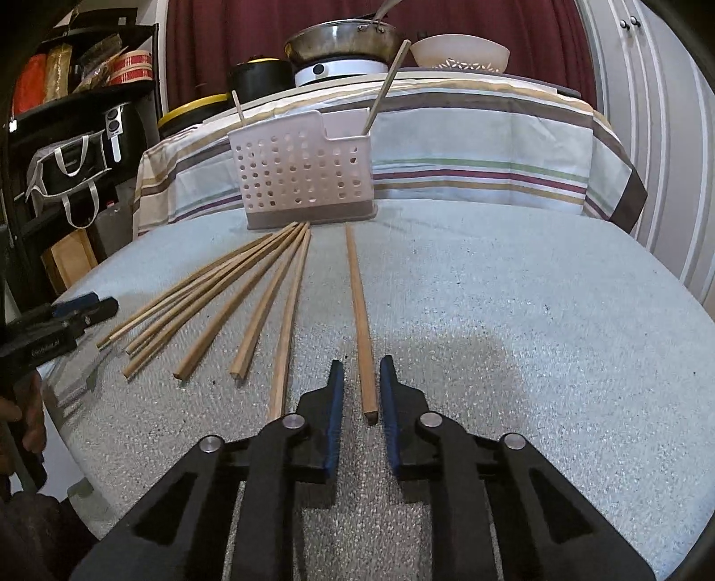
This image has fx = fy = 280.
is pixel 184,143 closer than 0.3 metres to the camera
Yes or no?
no
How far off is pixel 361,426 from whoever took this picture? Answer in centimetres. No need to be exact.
around 11 centimetres
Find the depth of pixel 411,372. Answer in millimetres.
around 129 millimetres
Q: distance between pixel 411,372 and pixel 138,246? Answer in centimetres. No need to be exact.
around 59 centimetres
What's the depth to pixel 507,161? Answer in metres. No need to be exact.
around 0.39 metres
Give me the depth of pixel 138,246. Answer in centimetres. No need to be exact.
around 43 centimetres
